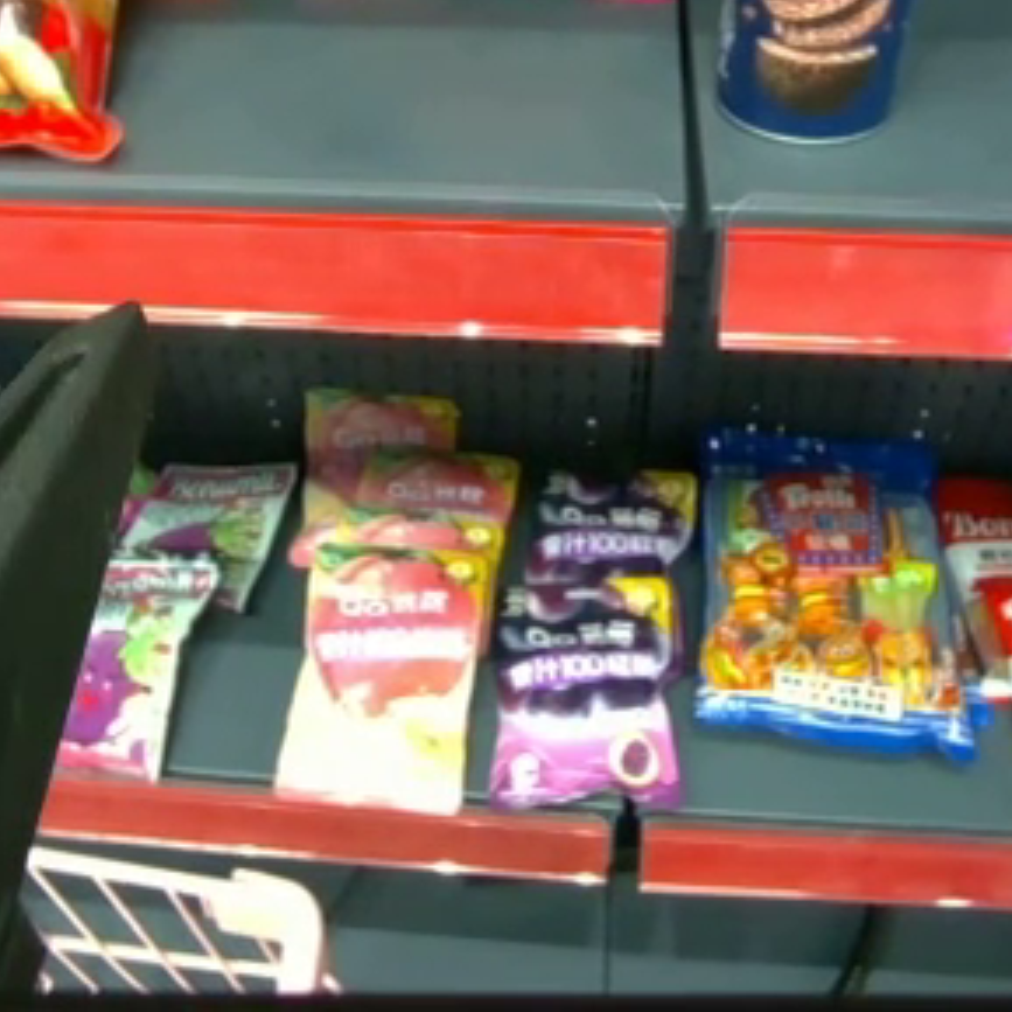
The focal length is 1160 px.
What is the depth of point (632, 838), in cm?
67.6
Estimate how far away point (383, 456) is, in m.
0.831
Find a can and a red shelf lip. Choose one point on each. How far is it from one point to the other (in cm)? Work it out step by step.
Can: pixel (803, 82), depth ≈ 40.9 cm
Red shelf lip: pixel (288, 271), depth ≈ 39.9 cm
Difference across the image ≈ 19.3 cm
Depth difference = 40.9 - 39.9 = 1.0 cm
Straight-line distance = √(difference across the image² + depth difference²) = √(19.3² + 1.0²) = 19.3 cm
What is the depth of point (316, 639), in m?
0.715
